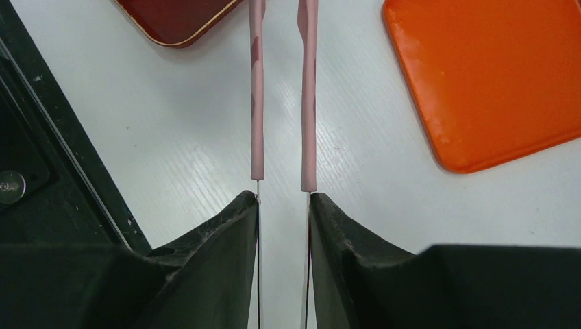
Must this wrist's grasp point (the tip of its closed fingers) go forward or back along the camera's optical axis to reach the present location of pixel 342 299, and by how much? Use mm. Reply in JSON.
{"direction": "back", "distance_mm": 86}

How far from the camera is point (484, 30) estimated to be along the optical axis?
0.277 meters

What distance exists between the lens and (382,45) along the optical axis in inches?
11.00

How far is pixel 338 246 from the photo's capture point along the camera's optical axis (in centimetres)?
7.9

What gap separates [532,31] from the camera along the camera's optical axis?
10.87 inches

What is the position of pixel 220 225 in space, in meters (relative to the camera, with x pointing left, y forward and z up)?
(0.022, 0.097, -0.020)

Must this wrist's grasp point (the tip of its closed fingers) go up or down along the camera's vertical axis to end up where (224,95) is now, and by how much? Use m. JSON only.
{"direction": "up", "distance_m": 0.082}

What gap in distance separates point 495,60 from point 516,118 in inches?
2.25

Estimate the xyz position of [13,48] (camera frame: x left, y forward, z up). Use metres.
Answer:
(0.270, 0.288, 0.113)

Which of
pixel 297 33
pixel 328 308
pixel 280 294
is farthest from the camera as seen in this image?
pixel 297 33

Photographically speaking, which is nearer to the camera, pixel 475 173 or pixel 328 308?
pixel 328 308

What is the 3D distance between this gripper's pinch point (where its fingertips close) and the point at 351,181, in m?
0.134

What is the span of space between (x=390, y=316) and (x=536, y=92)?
0.324 metres

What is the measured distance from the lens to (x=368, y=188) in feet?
0.880

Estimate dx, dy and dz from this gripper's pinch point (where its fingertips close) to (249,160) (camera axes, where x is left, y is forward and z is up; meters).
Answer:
(0.033, 0.123, 0.021)

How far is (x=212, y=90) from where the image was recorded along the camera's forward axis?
279mm

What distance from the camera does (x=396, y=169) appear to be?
26.9 cm

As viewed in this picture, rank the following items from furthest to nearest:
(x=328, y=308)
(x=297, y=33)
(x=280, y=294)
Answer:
(x=297, y=33)
(x=280, y=294)
(x=328, y=308)

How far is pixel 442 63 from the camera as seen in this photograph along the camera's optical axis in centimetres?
27.4

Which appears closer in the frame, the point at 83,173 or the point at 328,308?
the point at 328,308

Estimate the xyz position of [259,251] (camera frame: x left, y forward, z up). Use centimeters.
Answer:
(2.6, 26.6, -7.9)

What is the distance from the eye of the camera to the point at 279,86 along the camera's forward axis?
0.912ft

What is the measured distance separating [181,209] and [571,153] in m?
0.361

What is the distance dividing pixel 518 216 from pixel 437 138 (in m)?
0.101

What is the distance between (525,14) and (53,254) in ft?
1.254

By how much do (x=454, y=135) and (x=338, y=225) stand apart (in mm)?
222

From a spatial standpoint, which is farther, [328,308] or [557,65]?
[557,65]
